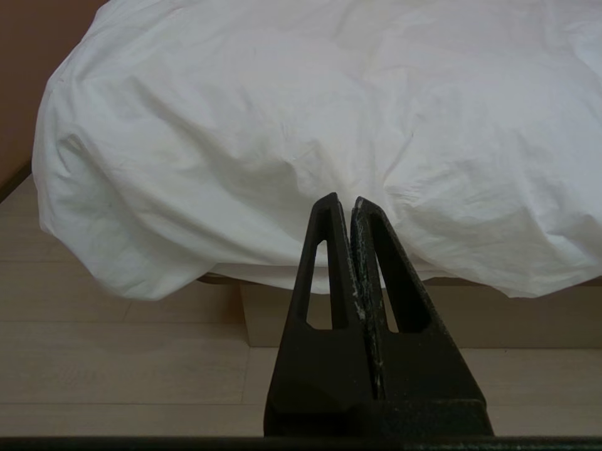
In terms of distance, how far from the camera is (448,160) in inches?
18.13

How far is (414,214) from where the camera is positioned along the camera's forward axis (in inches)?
18.50

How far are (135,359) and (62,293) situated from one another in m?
0.296

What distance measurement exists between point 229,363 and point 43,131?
22.30 inches

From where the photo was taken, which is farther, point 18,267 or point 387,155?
point 18,267

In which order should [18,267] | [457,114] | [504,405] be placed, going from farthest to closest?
[18,267] → [504,405] → [457,114]

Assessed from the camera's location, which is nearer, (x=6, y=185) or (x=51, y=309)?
(x=51, y=309)

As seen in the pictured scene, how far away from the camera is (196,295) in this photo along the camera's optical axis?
99.1cm

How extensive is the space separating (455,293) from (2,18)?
61.62 inches

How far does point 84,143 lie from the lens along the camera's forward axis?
1.518 feet

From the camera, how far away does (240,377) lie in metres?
0.835

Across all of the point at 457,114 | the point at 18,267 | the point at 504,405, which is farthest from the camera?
the point at 18,267

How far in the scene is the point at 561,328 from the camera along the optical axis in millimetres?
814

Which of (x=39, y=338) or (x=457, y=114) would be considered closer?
(x=457, y=114)

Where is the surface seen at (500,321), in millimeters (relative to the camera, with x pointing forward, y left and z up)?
(801, -404, -194)

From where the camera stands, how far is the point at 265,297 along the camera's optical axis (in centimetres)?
76.3

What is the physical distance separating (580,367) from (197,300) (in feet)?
2.845

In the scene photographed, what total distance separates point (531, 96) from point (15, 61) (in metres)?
1.563

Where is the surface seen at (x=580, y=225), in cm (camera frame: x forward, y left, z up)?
(46.1, -33.1, 0.0)

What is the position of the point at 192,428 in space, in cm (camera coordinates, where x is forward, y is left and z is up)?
(75.9, 20.2, -37.9)

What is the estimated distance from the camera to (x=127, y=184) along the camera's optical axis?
47.7cm

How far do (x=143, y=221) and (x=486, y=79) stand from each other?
0.451 metres

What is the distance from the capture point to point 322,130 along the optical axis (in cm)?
46.2
